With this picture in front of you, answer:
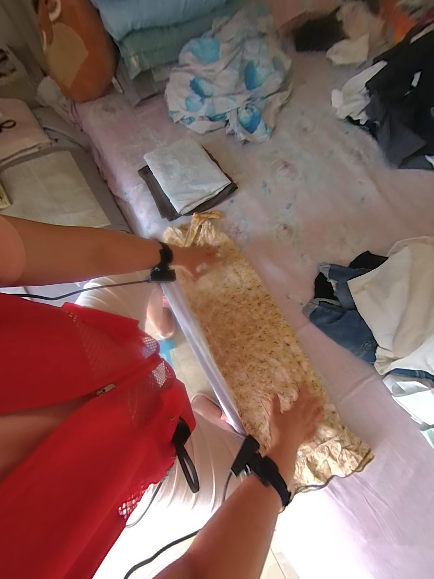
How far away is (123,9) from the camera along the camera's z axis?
2.662 ft

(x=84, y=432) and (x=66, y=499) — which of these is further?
(x=84, y=432)

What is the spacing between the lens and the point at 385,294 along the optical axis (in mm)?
469

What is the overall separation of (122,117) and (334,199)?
100.6 centimetres

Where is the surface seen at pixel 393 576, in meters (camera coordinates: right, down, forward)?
(0.356, 0.580, 0.398)

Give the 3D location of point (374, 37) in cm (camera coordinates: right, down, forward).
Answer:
(92.8, -148.4, 116.2)

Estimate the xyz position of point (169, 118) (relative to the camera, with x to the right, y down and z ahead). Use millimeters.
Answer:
(-213, -762, 882)

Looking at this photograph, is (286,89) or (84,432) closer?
(84,432)

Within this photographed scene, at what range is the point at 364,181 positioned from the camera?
2.483ft

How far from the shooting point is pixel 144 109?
92.5cm

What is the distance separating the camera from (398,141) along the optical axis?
0.80 m

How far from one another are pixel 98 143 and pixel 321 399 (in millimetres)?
1389

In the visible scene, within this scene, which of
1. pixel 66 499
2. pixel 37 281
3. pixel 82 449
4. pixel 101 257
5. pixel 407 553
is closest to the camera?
pixel 66 499

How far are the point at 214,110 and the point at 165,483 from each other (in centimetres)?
123.1

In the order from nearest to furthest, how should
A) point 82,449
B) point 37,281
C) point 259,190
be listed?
point 82,449 → point 37,281 → point 259,190

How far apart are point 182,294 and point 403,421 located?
662 millimetres

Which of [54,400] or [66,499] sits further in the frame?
[54,400]

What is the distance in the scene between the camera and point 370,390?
0.50 meters

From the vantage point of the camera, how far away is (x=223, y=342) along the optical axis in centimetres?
56.6

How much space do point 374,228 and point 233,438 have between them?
2.562ft

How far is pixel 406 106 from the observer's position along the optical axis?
81.1 cm

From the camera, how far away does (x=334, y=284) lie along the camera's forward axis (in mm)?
579

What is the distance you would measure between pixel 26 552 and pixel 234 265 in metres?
0.59
